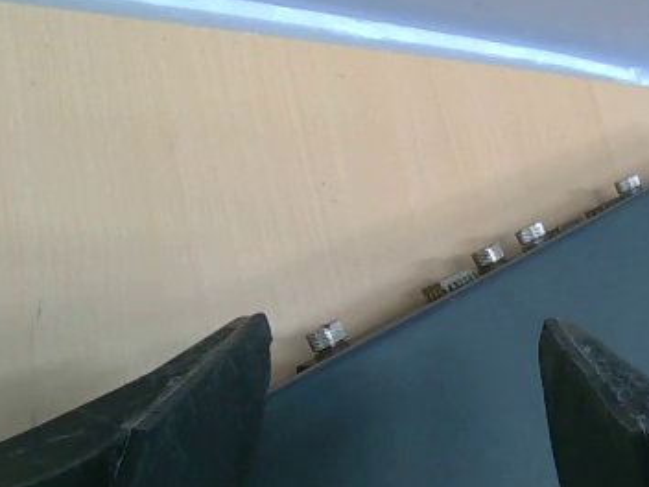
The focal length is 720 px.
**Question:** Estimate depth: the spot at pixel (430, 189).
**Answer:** Roughly 25.2 cm.

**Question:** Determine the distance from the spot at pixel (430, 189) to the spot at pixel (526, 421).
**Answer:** They're about 9.4 cm apart.

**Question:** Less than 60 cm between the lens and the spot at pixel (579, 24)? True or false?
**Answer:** True.

